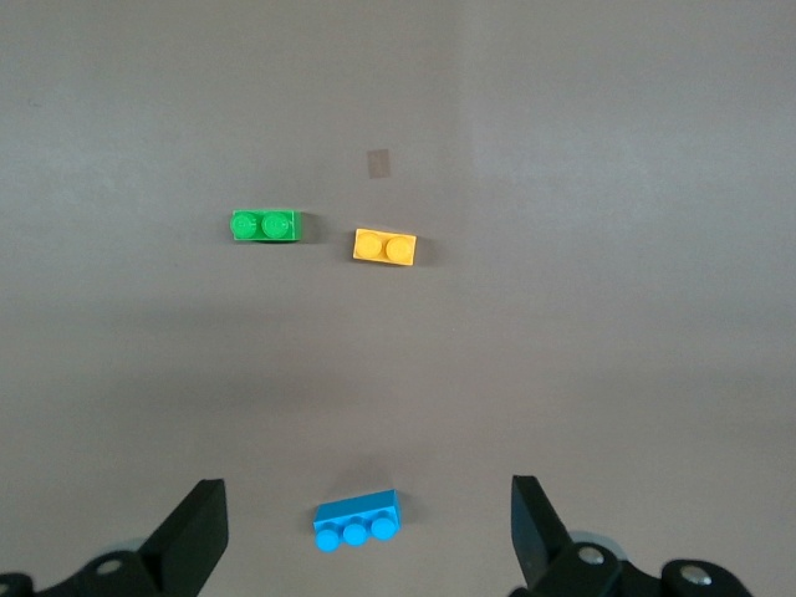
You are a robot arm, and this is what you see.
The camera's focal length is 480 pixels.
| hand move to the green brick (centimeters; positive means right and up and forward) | -14.1, 11.3, 32.5 |
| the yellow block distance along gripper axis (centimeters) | 33.3 |
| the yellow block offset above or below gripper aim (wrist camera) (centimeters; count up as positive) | 9.0 |
